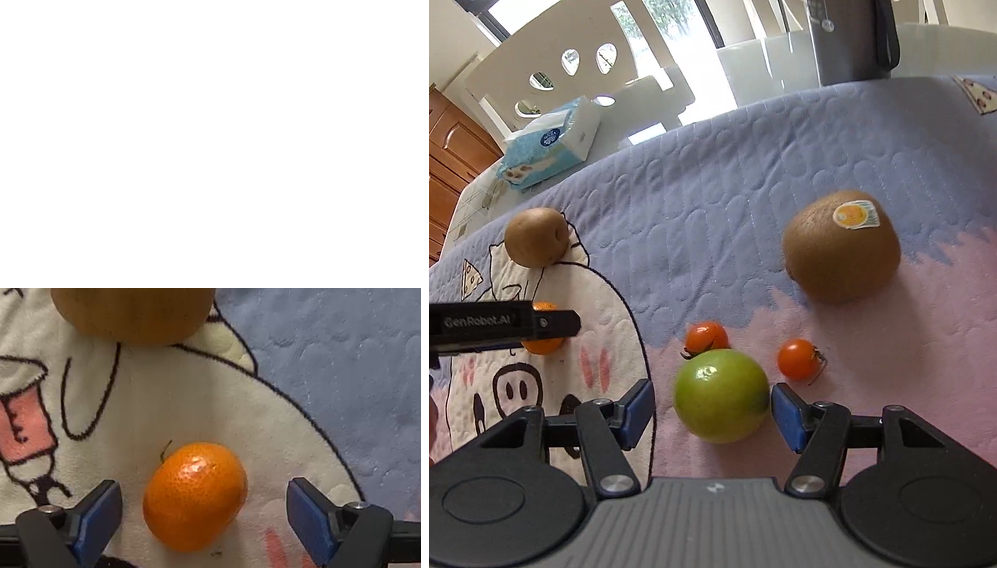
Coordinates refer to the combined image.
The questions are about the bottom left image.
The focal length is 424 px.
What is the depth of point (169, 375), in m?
0.179
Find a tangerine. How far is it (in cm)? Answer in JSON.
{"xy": [195, 495], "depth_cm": 13.6}
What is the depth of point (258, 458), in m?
0.176
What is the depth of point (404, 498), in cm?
18.4
